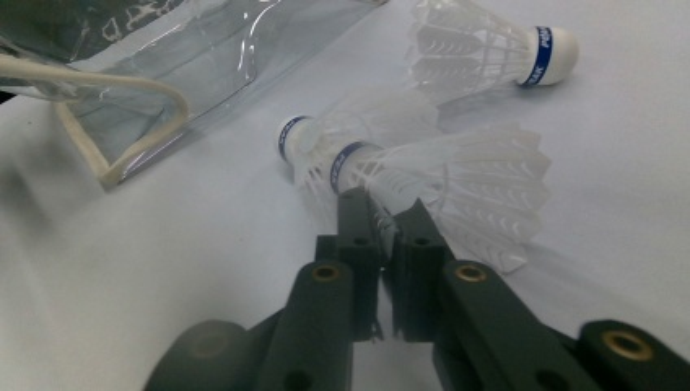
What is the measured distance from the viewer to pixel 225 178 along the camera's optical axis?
0.19 meters

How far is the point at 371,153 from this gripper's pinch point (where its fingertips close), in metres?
0.02

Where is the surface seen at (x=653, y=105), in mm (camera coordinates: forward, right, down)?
(149, 131, -38)

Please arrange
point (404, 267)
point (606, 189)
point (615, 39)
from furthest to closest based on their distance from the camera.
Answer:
point (615, 39) → point (606, 189) → point (404, 267)

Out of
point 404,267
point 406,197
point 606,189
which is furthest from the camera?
point 606,189

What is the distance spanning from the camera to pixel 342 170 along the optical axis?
0.12 metres

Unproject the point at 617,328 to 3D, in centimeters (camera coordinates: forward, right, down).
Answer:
(5.5, 4.3, 2.1)

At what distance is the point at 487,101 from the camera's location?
0.583ft

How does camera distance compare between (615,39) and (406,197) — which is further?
(615,39)

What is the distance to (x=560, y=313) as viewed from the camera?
109 millimetres

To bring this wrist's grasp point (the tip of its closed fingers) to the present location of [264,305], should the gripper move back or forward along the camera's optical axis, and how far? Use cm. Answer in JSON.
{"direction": "forward", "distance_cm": 2.5}

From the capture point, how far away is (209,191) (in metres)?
0.19

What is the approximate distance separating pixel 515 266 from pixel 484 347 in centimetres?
5.7

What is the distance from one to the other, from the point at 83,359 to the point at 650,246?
0.705 ft

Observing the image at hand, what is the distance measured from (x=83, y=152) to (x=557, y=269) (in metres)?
0.28

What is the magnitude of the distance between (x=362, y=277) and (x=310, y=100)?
0.17 metres

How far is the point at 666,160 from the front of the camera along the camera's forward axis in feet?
0.43

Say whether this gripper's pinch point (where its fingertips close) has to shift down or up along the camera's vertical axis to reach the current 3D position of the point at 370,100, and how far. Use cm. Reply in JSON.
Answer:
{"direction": "up", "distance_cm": 4.4}

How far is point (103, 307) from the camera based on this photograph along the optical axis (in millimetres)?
159

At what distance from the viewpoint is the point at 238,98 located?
0.24 metres

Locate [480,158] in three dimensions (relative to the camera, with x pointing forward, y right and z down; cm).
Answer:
(10.0, 3.9, -1.0)

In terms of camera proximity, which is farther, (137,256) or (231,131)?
(231,131)

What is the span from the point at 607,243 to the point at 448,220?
0.207 feet

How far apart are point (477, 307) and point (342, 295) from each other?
0.074ft

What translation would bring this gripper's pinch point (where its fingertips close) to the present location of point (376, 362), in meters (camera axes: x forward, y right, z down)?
(0.002, 0.002, 0.048)

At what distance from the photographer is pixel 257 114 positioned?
0.23 metres

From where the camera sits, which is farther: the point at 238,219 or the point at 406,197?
the point at 238,219
